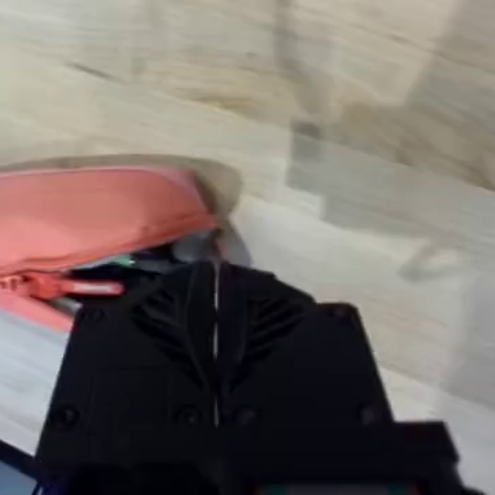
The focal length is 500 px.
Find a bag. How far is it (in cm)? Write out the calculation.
Location: (21, 226)
Endpoints: (44, 171), (51, 326)
Size in the image = √((51 - 44)² + (326 - 171)²) = 155 px
Physical size ≈ 9.4 cm
Distance from the camera = focal length × physical size / size in the image = 500 × 9.4 / 155 = 30.3 cm
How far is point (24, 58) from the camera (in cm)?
31.3
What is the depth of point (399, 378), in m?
0.329
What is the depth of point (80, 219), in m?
0.268
